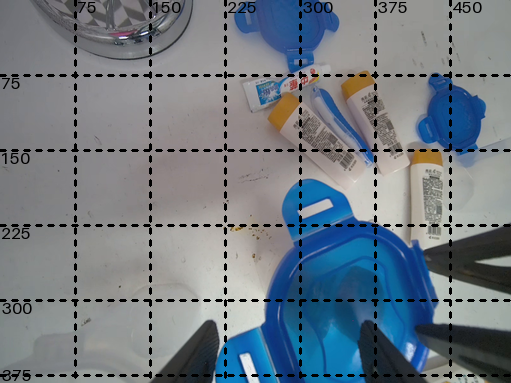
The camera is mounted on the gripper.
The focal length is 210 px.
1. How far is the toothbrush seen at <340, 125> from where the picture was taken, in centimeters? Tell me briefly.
Approximately 25.7 cm.
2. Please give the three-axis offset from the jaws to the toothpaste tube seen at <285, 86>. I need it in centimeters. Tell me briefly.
Looks like 0.8 cm right, 9.1 cm up and 21.1 cm forward.
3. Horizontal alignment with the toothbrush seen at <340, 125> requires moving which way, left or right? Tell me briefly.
From what I can see, right.
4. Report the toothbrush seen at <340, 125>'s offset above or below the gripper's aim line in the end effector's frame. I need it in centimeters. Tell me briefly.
Looks like 5.2 cm up.
